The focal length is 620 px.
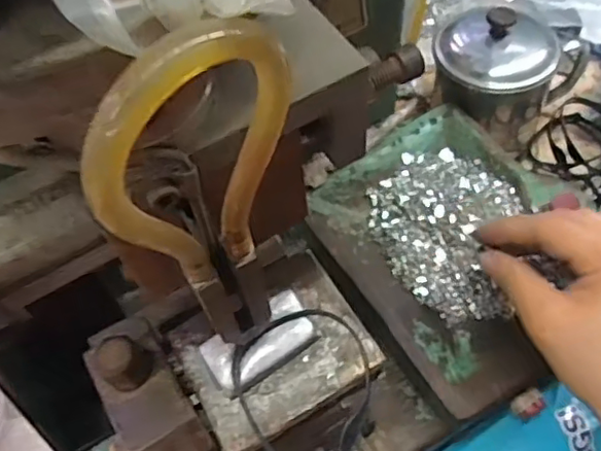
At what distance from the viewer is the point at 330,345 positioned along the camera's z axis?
0.881 ft

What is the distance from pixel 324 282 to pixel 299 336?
31 mm

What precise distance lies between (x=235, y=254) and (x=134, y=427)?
100mm

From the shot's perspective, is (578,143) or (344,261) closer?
(344,261)

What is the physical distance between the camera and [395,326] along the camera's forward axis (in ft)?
1.288

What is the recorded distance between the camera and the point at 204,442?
25.7 cm

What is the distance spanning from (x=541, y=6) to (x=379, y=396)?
44.3 centimetres

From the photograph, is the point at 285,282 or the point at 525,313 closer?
the point at 285,282

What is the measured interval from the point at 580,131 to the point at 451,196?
8.57 inches

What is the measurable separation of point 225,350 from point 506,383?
0.660 feet

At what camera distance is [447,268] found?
421mm

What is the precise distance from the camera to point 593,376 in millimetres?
315

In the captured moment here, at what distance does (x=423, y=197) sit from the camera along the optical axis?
44.6cm

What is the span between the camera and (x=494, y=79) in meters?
0.504

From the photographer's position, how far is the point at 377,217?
454mm

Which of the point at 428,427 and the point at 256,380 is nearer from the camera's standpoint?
the point at 256,380

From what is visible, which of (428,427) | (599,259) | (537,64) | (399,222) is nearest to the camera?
(599,259)

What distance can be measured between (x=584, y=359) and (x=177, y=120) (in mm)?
247

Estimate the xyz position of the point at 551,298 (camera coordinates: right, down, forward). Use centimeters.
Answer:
(13.3, 3.9, 33.0)

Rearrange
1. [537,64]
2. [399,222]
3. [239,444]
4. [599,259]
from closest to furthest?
[239,444] → [599,259] → [399,222] → [537,64]

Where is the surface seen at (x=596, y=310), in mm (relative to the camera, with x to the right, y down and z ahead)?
(148, 43, 312)

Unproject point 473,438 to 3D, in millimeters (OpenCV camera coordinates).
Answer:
(120, 147, 430)

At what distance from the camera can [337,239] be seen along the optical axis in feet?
1.414
